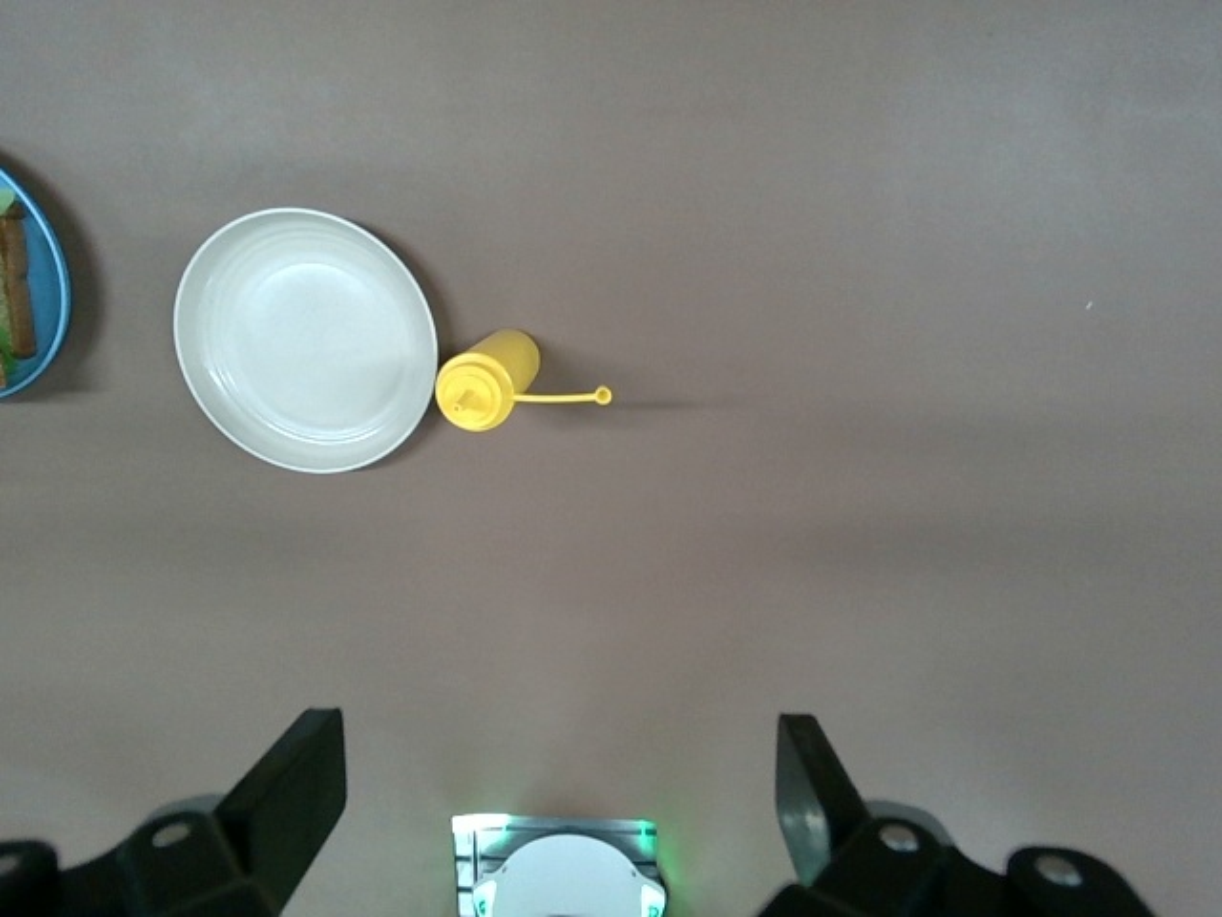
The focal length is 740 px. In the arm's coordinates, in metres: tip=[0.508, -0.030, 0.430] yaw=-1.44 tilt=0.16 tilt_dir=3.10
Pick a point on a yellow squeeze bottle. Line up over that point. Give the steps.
Yellow squeeze bottle: pixel (487, 381)
Where the gripper would land: (610, 391)
Offset right in the image: about -0.066 m
Offset up in the image: about 0.033 m
Image right, in the arm's axes = (cos(yaw), sin(yaw)) = (cos(-1.44), sin(-1.44)) = (0.130, -0.991)
Image up, in the arm's axes = (-sin(yaw), cos(yaw)) = (0.991, 0.130)
Move = offset right * image right + offset up * image up = -0.066 * (0.130, -0.991) + 0.033 * (0.991, 0.130) = (0.024, 0.070) m
Target = tip + move = (0.508, -0.030) + (0.024, 0.070) = (0.532, 0.040) m
Length of the move = sqrt(0.024^2 + 0.070^2) = 0.074 m
Lined up to begin with (within 0.02 m)? 0.074 >= 0.02, so no
